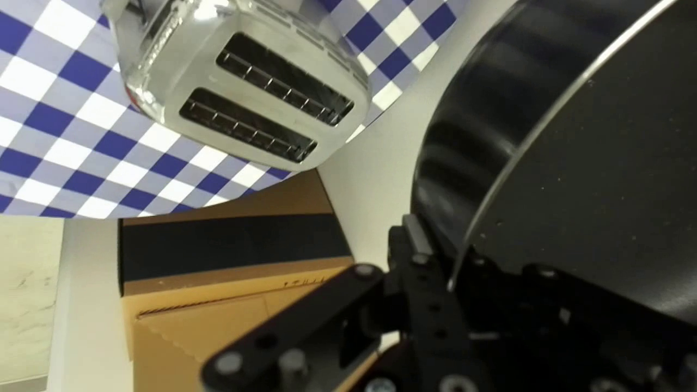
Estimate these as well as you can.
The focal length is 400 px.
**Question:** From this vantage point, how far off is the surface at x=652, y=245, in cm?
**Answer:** Its depth is about 22.4 centimeters.

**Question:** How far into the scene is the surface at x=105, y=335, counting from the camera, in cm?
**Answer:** Around 104.1 centimeters.

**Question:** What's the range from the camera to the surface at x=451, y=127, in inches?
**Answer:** Roughly 5.3 inches from the viewpoint.

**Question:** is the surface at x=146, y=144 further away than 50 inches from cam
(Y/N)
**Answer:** N.

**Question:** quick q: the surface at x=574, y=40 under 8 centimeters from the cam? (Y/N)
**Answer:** N.

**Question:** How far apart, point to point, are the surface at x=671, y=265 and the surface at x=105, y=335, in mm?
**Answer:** It comes to 1196 millimeters.

